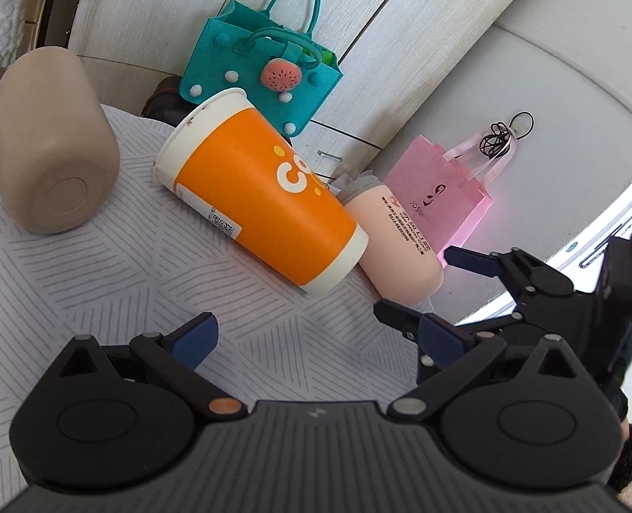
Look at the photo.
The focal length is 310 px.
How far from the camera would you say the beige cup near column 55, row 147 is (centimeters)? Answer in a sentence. The camera sees the beige cup near column 55, row 147 at a depth of 9.7 cm.
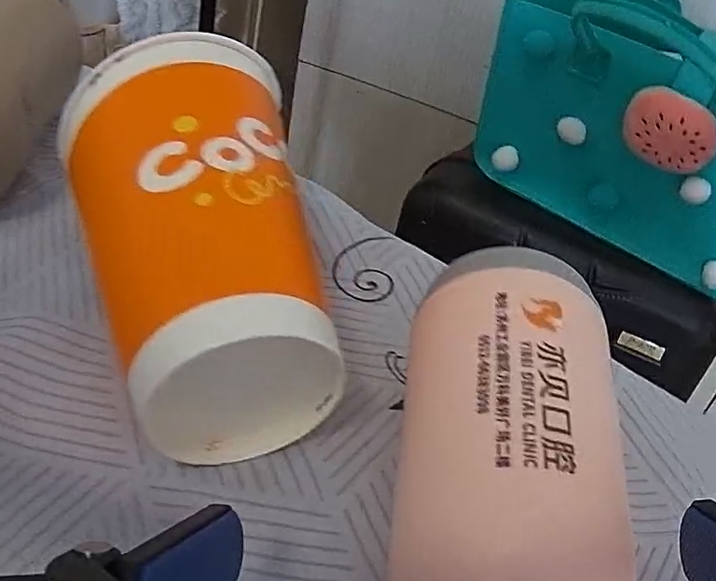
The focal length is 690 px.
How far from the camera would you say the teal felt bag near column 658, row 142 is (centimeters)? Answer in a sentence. The camera sees the teal felt bag near column 658, row 142 at a depth of 50.8 cm.
